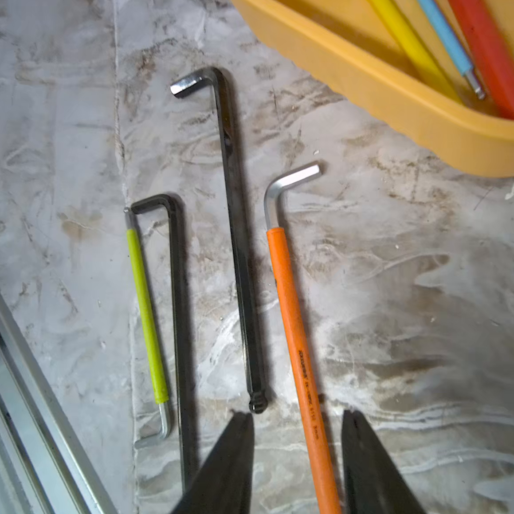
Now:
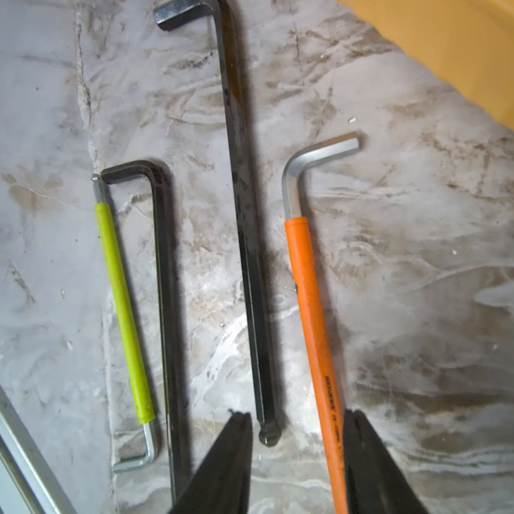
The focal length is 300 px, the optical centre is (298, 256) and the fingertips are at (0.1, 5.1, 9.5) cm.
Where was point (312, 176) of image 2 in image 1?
[288, 196]
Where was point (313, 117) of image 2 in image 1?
[287, 152]
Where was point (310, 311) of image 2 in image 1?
[287, 300]
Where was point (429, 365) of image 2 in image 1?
[383, 339]
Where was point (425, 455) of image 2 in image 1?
[383, 415]
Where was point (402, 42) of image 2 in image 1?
[346, 94]
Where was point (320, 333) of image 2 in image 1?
[295, 319]
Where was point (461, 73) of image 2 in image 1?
[389, 116]
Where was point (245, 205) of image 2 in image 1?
[237, 221]
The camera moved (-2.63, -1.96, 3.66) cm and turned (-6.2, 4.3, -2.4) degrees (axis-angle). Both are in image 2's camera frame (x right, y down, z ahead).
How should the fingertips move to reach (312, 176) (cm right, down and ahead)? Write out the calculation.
In image 1: (288, 196)
Lens distortion: small
With the camera's turn undone = (288, 196) rotated by (6.2, -4.3, 2.4) degrees = (268, 160)
Parallax in x = 268 - 312 = -44 px
Pixels from centre = 268 - 298 = -30 px
Depth = (focal length * move right - pixels from centre * move ahead) / parallax = (300 * (-2.63) - (-30) * 3.66) / (-44) = (-789 - (-109.8)) / (-44) = -679.2 / (-44) = 15.4 cm
Right of the camera: about 0.7 cm
Down from the camera: about -3.8 cm
Offset = (right, down, depth) - fingertips = (0.7, -3.8, 15.4) - (0.1, 5.1, 9.5) = (0.6, -8.9, 5.9) cm
Between the fingers? no
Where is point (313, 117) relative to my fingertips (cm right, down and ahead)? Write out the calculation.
In image 1: (287, 152)
Lens distortion: small
With the camera's turn undone = (287, 152) rotated by (6.2, -4.3, 2.4) degrees = (269, 113)
Parallax in x = 269 - 313 = -44 px
Pixels from centre = 269 - 298 = -29 px
Depth = (focal length * move right - pixels from centre * move ahead) / parallax = (300 * (-2.63) - (-29) * 3.66) / (-44) = (-789 - (-106.14)) / (-44) = -682.86 / (-44) = 15.5 cm
Right of the camera: about 0.7 cm
Down from the camera: about -6.7 cm
Offset = (right, down, depth) - fingertips = (0.7, -6.7, 15.5) - (0.1, 5.1, 9.5) = (0.6, -11.8, 6.0) cm
Between the fingers? no
